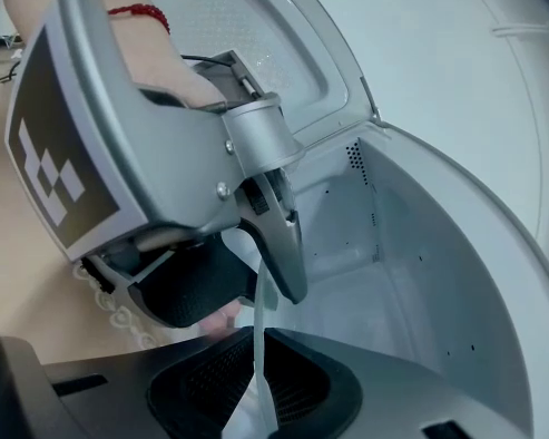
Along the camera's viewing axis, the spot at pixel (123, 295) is 0.065 m out.
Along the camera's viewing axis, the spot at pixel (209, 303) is 0.100 m out.
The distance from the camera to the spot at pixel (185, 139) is 0.051 m.
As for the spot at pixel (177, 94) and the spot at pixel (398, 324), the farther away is the spot at pixel (398, 324).
